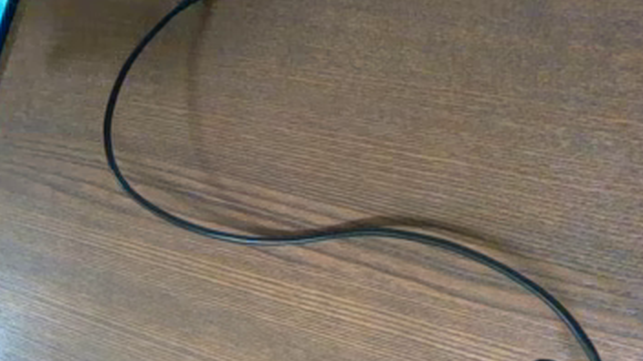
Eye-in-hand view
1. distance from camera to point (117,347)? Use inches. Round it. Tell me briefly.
14 inches, roughly.
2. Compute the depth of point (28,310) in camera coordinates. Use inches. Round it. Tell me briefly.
14 inches.
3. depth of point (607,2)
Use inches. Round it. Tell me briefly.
Its depth is about 13 inches.
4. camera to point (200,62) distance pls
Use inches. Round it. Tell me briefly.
About 15 inches from the camera.
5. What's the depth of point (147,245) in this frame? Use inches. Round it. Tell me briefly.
Its depth is about 14 inches.
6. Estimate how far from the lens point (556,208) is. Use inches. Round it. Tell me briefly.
About 12 inches.
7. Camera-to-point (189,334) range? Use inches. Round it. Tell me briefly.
It's 14 inches away.
